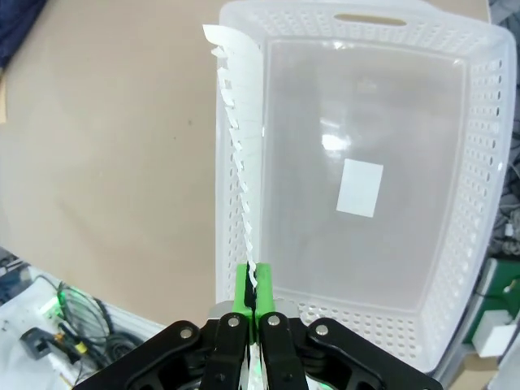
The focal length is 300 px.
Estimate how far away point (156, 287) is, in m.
0.39
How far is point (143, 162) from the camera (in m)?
0.33
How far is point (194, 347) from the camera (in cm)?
8.9
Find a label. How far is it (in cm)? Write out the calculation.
Pixel: (359, 187)
Edge pixels: (354, 214), (364, 162)
Span in the image = √((364 − 354)² + (214 − 162)²) = 53 px
True span ≈ 4.9 cm
Depth = focal length × true span / span in the image = 300 × 4.9 / 53 = 27.7 cm
